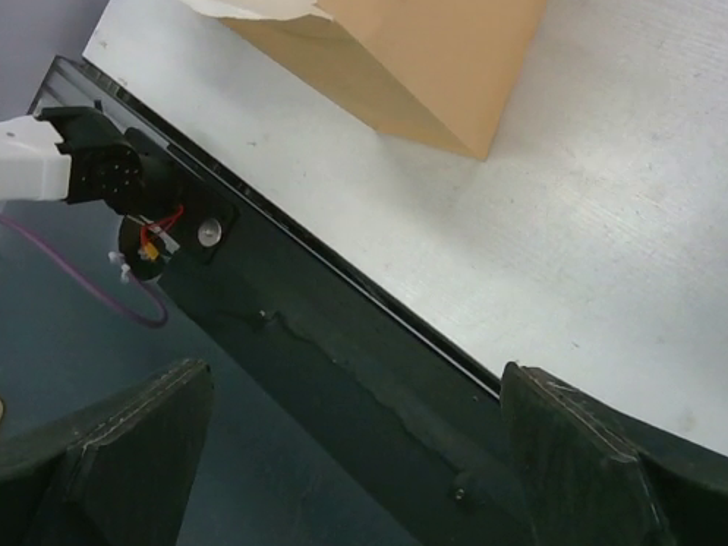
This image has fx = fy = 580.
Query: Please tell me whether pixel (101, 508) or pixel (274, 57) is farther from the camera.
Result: Pixel (274, 57), by depth.
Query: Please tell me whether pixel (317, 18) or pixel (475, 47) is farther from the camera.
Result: Pixel (475, 47), by depth.
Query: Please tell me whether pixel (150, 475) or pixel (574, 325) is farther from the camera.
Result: Pixel (574, 325), by depth.
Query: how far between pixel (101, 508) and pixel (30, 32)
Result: About 31.9 inches apart.
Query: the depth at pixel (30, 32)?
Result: The depth is 28.1 inches.
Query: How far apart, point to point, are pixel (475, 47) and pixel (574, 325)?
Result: Close to 8.6 inches.
